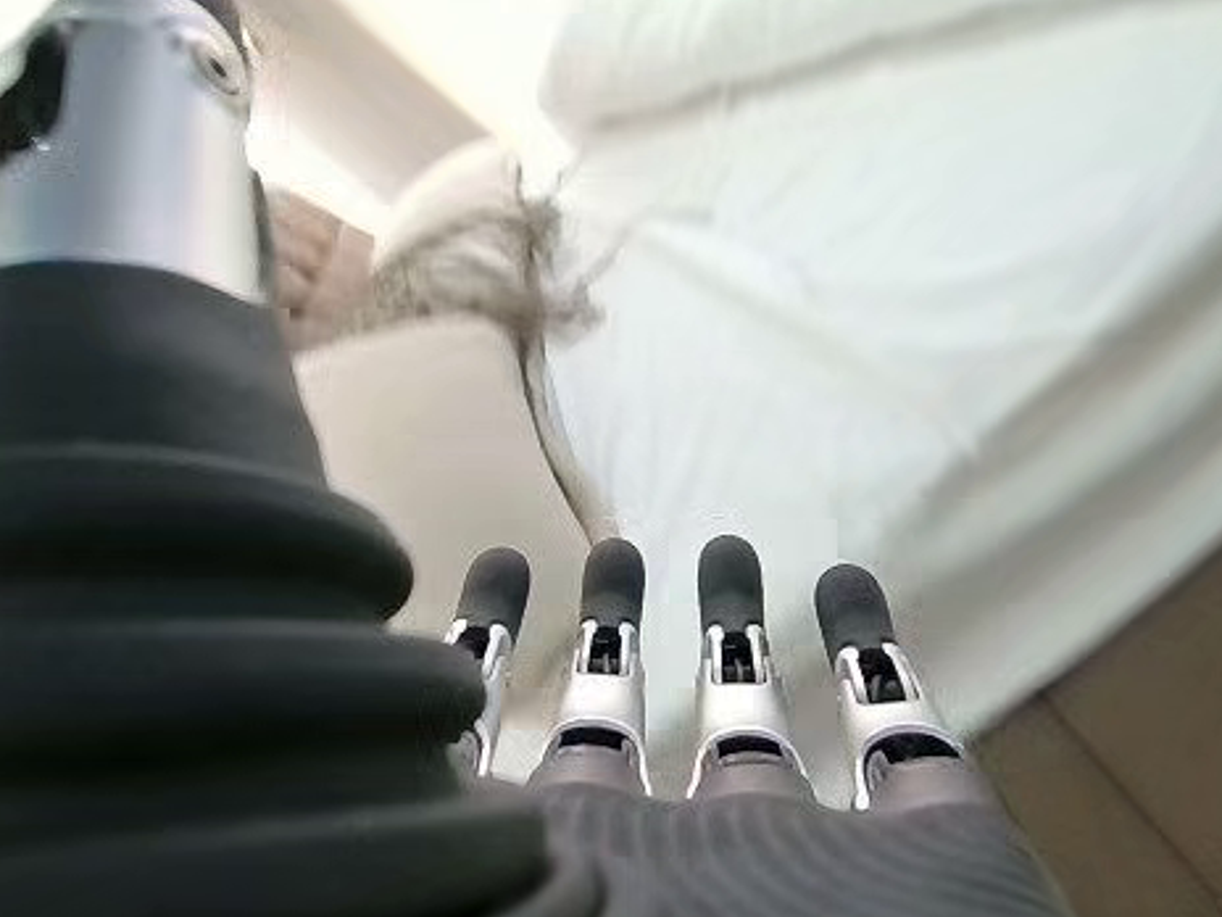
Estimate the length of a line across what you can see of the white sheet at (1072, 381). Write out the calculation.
Physical size ≈ 42.7 cm
Edges: (979, 43), (1136, 610)
Size in the image = √((1136 - 979)² + (610 - 43)²) = 588 px
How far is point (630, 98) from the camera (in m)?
1.129
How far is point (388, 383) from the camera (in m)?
0.883
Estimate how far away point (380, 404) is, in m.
0.848
